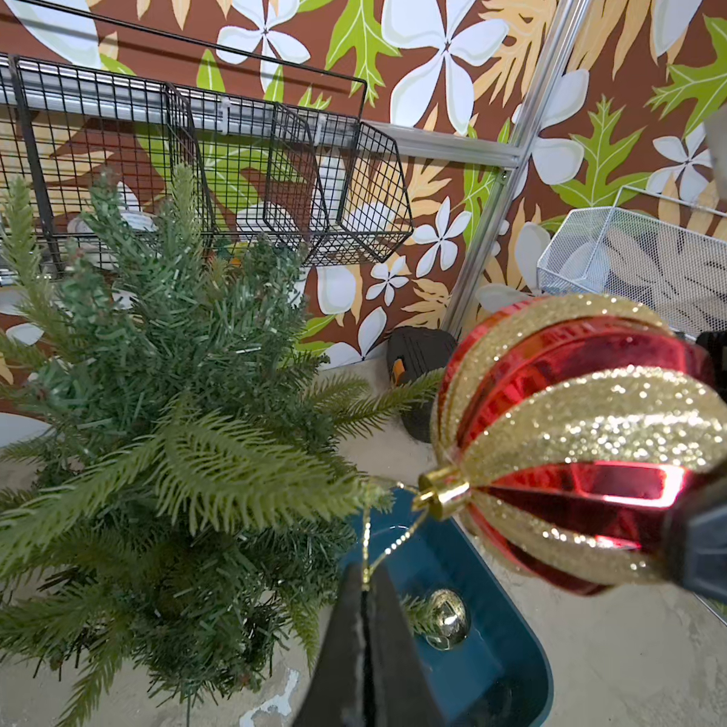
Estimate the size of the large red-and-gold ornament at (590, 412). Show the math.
Physical size ≈ 6.7 cm
Edge pixels: (508, 558), (649, 309)
Apparent size = √((649 − 508)² + (558 − 309)²) = 286 px
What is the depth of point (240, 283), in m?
0.23
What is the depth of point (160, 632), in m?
0.21
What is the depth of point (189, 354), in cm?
20.7
